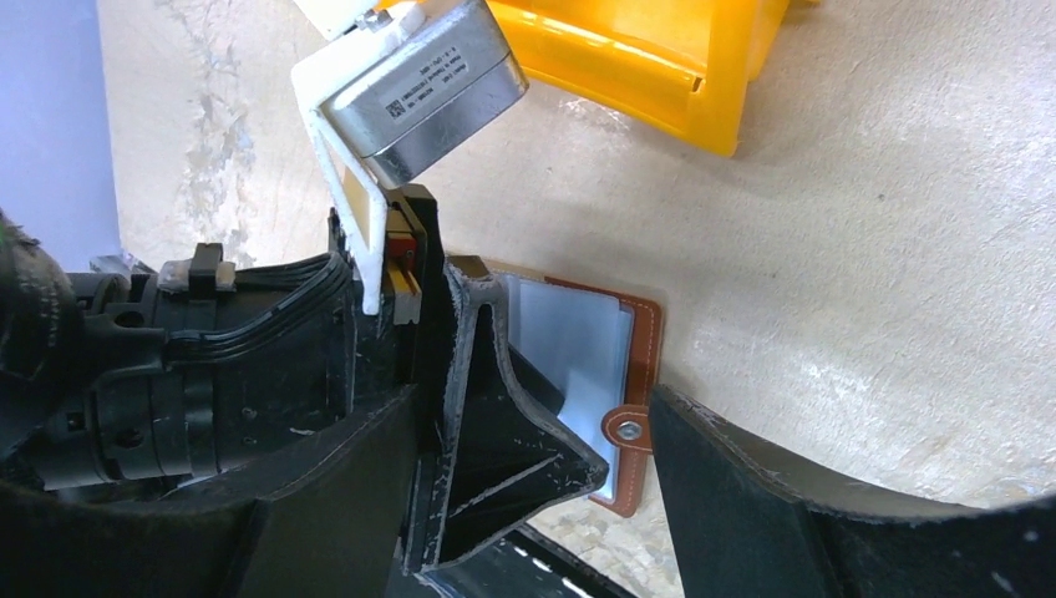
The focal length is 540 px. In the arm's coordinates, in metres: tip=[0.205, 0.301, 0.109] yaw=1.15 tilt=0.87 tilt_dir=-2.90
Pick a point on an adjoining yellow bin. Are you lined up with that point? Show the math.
Adjoining yellow bin: pixel (661, 59)
Spot straight below the gripper: (670, 337)
Gap right in the image ~ 0.014 m
Gap up in the image ~ 0.097 m
Image right, in the arm's axes = (cos(yaw), sin(yaw)) = (cos(1.15), sin(1.15)) = (0.408, 0.913)
Image up, in the arm's axes = (-sin(yaw), cos(yaw)) = (-0.913, 0.408)
Move = gap right * image right + gap up * image up = 0.014 * (0.408, 0.913) + 0.097 * (-0.913, 0.408) = (-0.083, 0.052) m
Target = tip + move = (0.205, 0.301) + (-0.083, 0.052) = (0.122, 0.353) m
Distance to move = sqrt((-0.083)**2 + 0.052**2) = 0.098 m
Lined up (within 0.02 m)? 0.098 >= 0.02, so no
